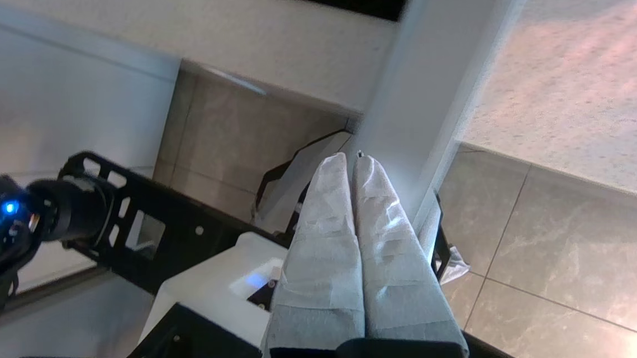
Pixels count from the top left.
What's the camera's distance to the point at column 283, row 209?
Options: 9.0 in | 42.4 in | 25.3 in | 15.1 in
42.4 in
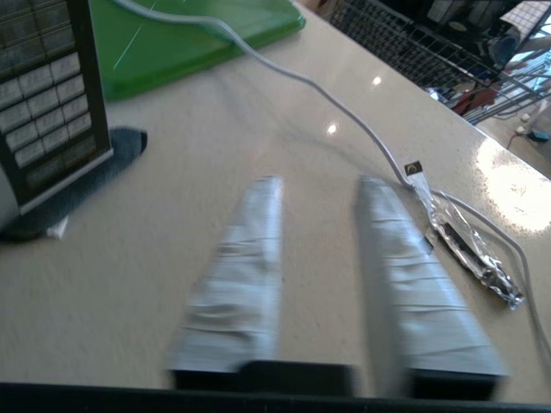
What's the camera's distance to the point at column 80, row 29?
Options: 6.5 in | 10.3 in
10.3 in
